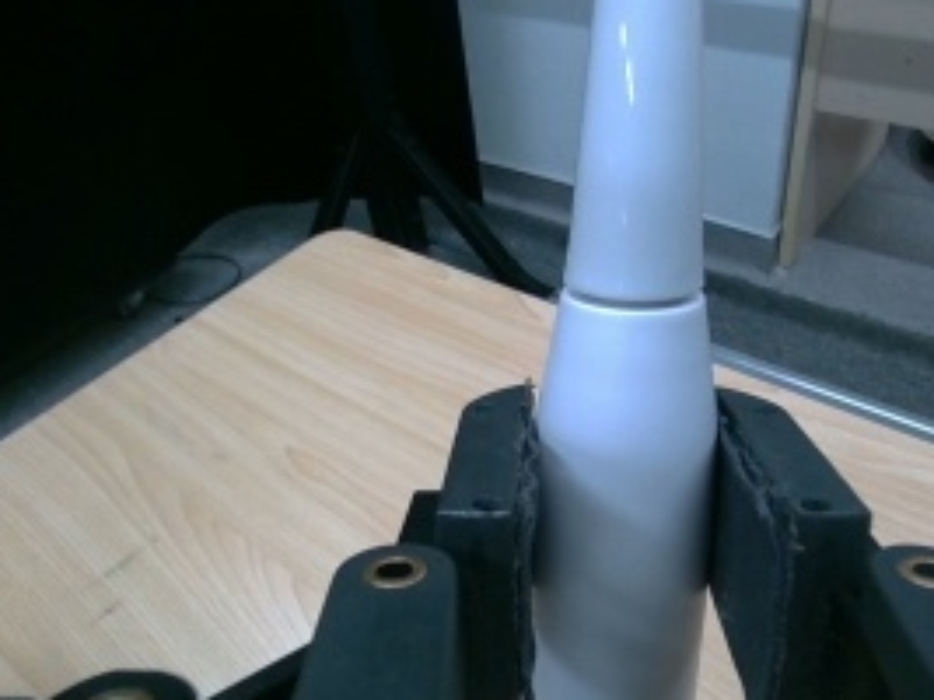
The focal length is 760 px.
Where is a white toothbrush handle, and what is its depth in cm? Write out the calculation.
Pixel: (624, 509)
Edges: (536, 400), (714, 405)
Span in pixels = sqrt((714 - 536)^2 + (405 - 400)^2) = 178 px
True span: about 2.1 cm
Distance = focal length * true span / span in pixels = 760 * 2.1 / 178 = 9.0 cm
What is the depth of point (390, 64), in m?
1.434
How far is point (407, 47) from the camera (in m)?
1.456
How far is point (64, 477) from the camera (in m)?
0.419
